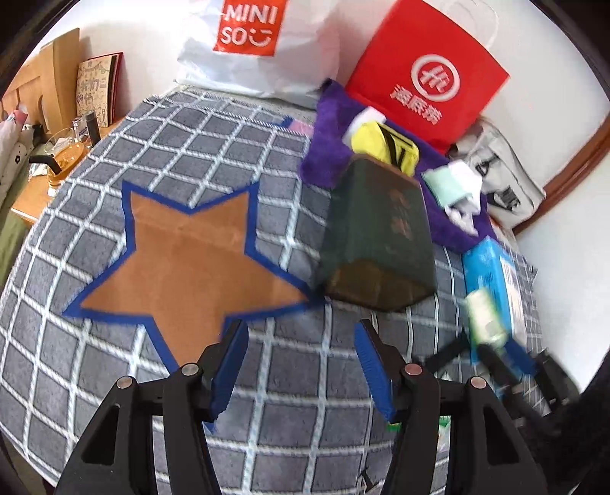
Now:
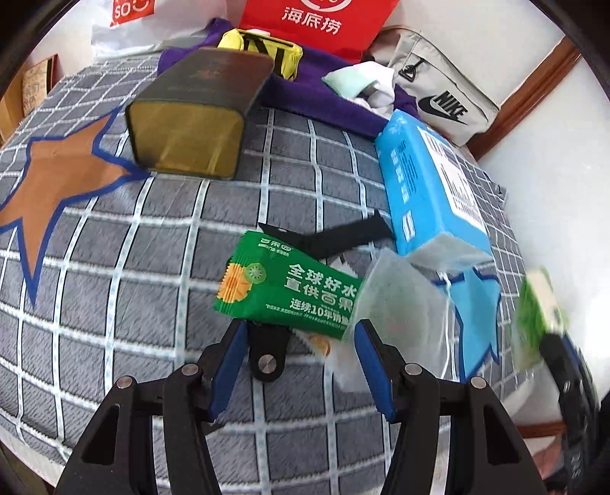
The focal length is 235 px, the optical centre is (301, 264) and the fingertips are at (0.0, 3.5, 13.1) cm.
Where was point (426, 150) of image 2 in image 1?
[505, 284]
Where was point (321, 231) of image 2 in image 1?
[437, 352]
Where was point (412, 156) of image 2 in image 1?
[495, 291]
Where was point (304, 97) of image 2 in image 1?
[429, 221]
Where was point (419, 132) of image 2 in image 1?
[501, 264]
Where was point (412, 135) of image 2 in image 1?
[497, 269]
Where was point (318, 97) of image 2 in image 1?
[438, 223]
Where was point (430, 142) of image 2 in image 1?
[506, 273]
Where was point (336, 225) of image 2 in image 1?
[443, 346]
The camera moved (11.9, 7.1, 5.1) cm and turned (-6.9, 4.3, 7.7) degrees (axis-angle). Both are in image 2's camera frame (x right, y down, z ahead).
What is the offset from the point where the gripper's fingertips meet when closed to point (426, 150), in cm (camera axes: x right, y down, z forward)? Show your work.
Same point in image 1: (505, 284)
Lens distortion: too large to triangulate
Depth ≈ 17.4 cm
Right of the camera ≈ 11.5 cm
Down from the camera ≈ -10.5 cm
Offset = (right, down, depth) - fingertips = (11.5, -10.5, 17.4) - (0.0, 3.5, 13.1) = (11.5, -14.0, 4.3) cm
Between the fingers? no
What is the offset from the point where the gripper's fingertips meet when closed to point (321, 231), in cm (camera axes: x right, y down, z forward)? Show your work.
Same point in image 1: (437, 352)
Lens distortion: too large to triangulate
Depth ≈ 16.7 cm
Right of the camera = (x - centre x) × depth / focal length = (321 - 301) × 16.7 / 235 = 1.4 cm
Down from the camera = (y - centre y) × depth / focal length = (231 - 264) × 16.7 / 235 = -2.3 cm
Offset = (right, down, depth) - fingertips = (1.4, -2.3, 16.7) - (0.0, 3.5, 13.1) = (1.4, -5.8, 3.6) cm
Between the fingers? no
